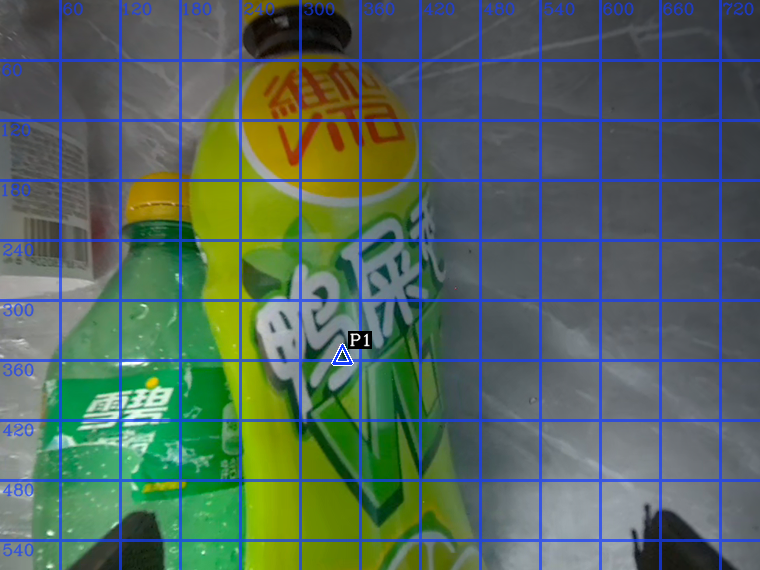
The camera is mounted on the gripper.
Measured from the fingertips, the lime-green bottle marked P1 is 35 mm away.
